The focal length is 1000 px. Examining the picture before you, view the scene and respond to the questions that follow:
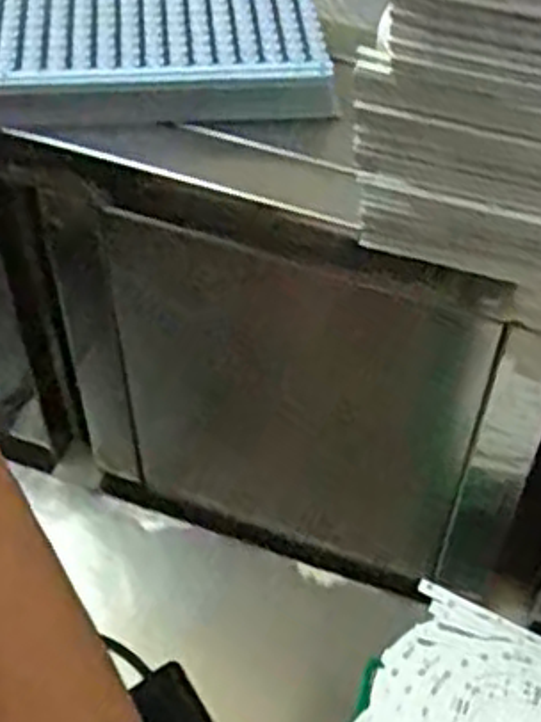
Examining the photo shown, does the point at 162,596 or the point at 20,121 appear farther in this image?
the point at 162,596

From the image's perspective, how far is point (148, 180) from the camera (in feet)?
1.413

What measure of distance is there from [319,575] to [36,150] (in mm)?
313

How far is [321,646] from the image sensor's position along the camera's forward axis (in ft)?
2.015

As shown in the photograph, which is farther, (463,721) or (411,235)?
(463,721)

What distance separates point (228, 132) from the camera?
0.440 meters

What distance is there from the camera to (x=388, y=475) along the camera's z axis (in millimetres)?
561

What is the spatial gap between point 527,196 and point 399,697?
26.1 centimetres

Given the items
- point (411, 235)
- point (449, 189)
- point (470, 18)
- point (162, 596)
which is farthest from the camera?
point (162, 596)

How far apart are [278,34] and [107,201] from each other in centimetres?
10.7

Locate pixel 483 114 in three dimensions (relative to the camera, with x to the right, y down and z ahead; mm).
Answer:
(67, -78, 310)

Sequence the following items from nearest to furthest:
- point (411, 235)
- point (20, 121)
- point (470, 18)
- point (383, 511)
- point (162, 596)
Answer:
point (470, 18), point (411, 235), point (20, 121), point (383, 511), point (162, 596)

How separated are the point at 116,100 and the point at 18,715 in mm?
245

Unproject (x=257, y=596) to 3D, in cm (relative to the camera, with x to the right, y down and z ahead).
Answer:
(-0.8, 14.6, 62.6)

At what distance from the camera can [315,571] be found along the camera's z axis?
2.022ft

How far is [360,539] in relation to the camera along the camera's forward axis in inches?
23.52

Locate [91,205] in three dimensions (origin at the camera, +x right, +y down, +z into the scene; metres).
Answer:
(-0.080, -0.071, 0.456)

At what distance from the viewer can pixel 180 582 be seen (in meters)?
0.637

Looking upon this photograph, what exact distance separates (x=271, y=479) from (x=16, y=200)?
22.1 centimetres

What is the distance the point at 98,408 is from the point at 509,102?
13.81 inches

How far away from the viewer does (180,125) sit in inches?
17.22

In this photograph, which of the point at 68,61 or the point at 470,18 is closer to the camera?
the point at 470,18

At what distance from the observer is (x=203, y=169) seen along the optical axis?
1.390ft
